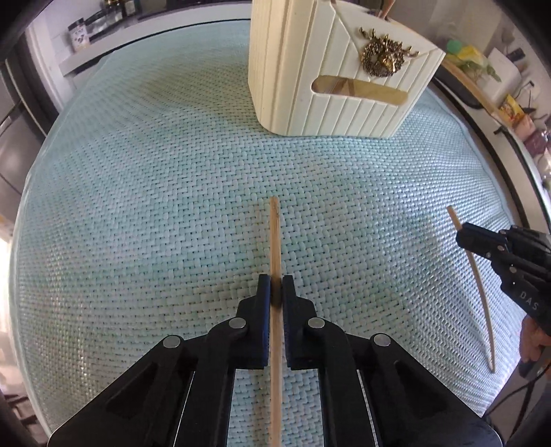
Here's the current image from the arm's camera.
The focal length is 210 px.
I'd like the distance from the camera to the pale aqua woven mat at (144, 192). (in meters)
0.143
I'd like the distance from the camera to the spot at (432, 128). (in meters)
0.226
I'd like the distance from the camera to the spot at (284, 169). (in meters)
0.162
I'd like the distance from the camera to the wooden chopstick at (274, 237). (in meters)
0.136
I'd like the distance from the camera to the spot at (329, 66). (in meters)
0.110
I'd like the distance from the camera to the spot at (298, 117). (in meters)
0.156
